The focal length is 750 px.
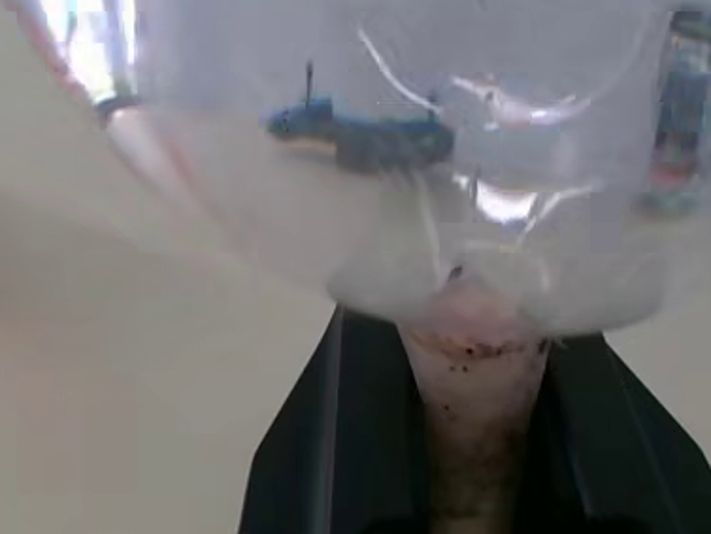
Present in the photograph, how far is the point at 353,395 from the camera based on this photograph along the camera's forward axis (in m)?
0.065

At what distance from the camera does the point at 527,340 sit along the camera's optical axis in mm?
57

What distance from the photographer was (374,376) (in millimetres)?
67

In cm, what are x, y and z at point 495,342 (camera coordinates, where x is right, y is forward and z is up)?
(1.1, 5.7, -0.6)

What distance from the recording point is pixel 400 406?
0.064m

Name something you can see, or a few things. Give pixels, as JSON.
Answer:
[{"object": "wine glass", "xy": [502, 53]}]

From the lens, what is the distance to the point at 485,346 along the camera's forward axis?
5.7 cm

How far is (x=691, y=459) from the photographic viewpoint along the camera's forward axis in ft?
0.214

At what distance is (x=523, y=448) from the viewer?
0.069 metres

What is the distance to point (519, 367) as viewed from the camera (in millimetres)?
65

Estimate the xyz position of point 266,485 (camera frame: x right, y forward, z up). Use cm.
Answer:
(-0.7, 6.1, -1.8)
